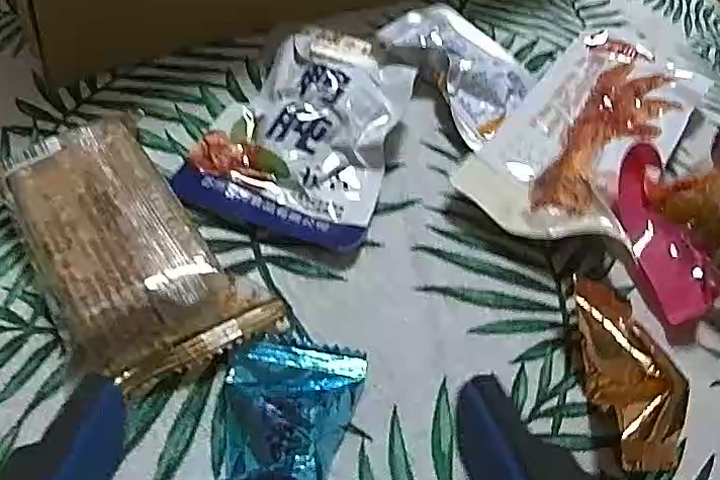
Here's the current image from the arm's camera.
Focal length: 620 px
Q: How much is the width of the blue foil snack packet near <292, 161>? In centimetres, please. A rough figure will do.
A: It's about 6 cm across.
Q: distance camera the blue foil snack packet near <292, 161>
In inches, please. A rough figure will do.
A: 8 in.
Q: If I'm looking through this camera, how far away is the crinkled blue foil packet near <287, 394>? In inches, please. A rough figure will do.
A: About 6 in.
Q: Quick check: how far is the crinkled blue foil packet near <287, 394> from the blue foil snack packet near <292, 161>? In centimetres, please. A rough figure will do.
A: Around 8 cm, point to point.
